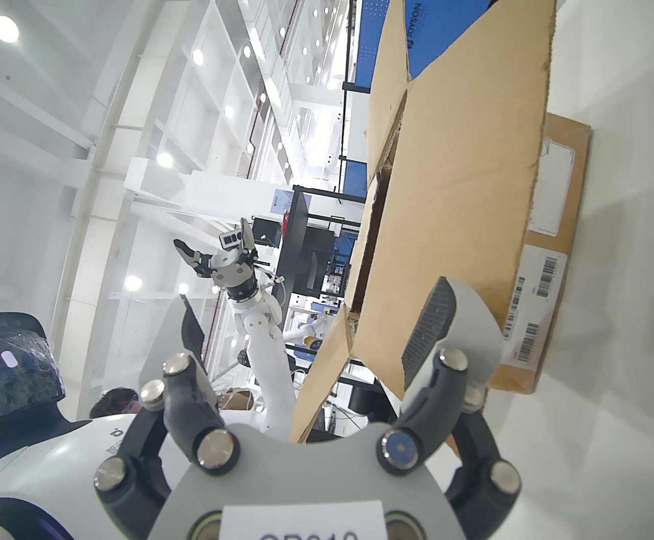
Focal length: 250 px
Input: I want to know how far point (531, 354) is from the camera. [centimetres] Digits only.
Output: 20.5
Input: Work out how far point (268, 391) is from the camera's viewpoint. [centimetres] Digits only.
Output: 55.7
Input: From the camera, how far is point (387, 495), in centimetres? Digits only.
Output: 5.5
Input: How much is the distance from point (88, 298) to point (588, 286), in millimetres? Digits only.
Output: 4964
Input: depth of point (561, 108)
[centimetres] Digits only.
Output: 20.6
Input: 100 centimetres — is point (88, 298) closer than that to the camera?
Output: nope
